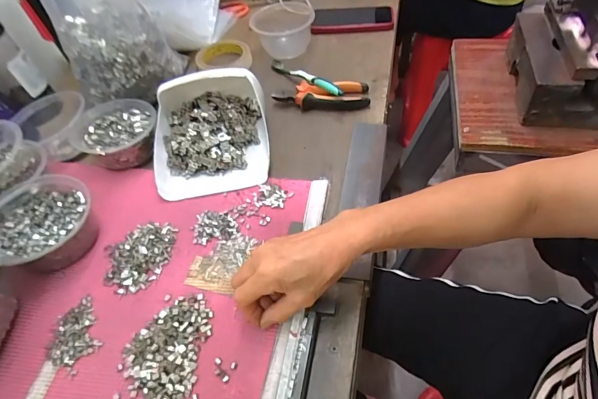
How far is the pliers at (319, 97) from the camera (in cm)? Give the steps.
Edge pixels: (271, 97), (370, 97)
True size parallel to the image plane: about 15.8 cm
Size in pixels = 370 - 271 = 99 px
Focal length: about 380 px
Distance from the camera = focal length * true size / size in pixels = 380 * 15.8 / 99 = 60.6 cm
